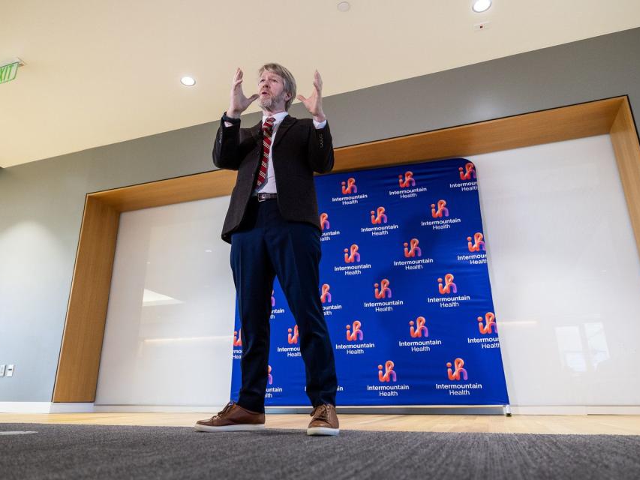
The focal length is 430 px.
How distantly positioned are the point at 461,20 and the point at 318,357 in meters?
2.55

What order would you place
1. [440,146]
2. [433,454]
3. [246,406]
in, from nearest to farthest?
[433,454]
[246,406]
[440,146]

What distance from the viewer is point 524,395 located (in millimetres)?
2885

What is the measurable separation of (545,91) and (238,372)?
3.05 metres

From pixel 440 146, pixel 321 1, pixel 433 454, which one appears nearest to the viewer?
pixel 433 454

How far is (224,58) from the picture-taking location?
10.6 ft

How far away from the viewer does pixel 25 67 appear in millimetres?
3290

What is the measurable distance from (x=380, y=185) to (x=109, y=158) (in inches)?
106

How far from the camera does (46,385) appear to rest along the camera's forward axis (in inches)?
143

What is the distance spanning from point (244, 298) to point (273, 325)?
6.14 ft

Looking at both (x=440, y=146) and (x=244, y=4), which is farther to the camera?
(x=440, y=146)

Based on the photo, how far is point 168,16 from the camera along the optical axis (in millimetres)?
2865

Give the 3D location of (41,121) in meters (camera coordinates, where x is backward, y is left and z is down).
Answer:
(-3.93, 2.57, -1.09)

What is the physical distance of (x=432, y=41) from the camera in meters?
3.07

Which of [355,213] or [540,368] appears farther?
[355,213]

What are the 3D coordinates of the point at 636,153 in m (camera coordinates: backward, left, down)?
(-2.80, -2.03, -0.55)

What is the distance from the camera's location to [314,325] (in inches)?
58.5

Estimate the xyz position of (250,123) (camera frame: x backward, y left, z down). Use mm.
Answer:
(-3792, 616, -1028)

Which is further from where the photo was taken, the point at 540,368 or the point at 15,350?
the point at 15,350

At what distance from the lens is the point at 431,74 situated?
340cm

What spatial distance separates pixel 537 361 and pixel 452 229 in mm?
1062

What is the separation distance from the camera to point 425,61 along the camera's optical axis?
3277 millimetres

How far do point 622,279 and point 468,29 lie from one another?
1972mm
